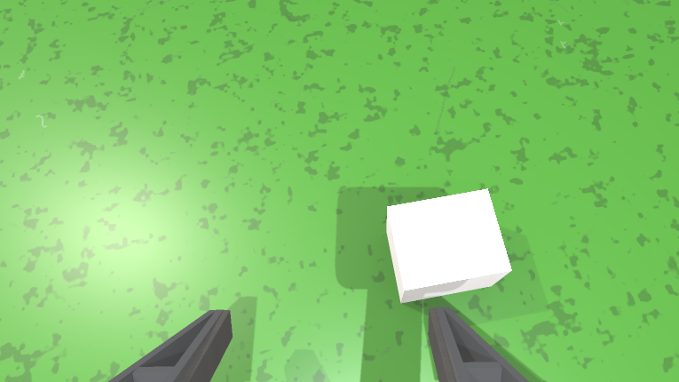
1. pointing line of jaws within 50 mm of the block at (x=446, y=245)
Yes.
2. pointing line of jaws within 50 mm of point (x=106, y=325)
No.
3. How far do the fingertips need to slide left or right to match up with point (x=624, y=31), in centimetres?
That's 11.3 cm to the right.
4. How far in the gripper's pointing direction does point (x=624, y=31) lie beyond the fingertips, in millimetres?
About 84 mm, forward only.
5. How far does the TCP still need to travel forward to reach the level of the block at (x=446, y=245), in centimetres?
Around 1.1 cm to go.
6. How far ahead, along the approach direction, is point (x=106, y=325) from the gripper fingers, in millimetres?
Close to 22 mm.
